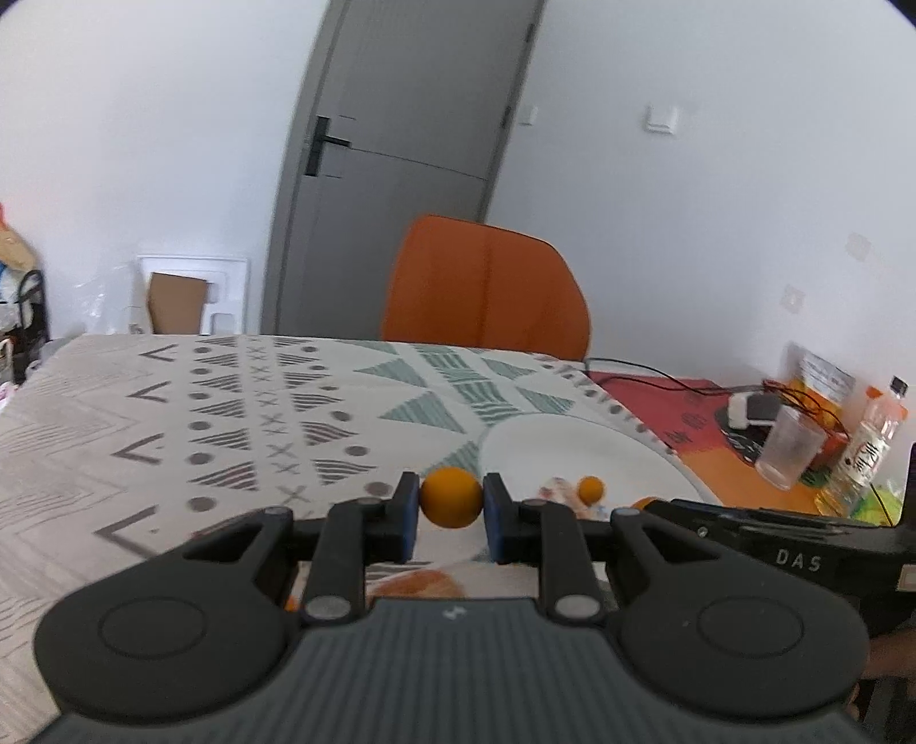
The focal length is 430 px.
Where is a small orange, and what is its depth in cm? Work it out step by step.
Position in the image: (450, 491)
Endpoints: (451, 467), (451, 527)
Size in pixels = 527 - 467 = 60 px
Physical size ≈ 2.0 cm
Depth = focal length · physical size / size in pixels = 430 · 2.0 / 60 = 14.3 cm
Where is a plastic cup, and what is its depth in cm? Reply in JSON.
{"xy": [796, 438], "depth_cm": 43.3}
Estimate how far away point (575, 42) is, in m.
1.202
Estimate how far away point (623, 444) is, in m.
0.382
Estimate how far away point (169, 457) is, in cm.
25.4
